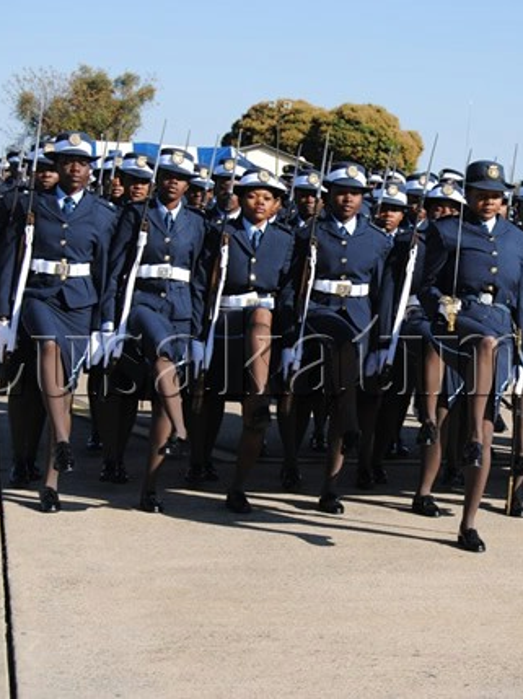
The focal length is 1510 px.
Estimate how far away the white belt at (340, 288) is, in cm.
901.6
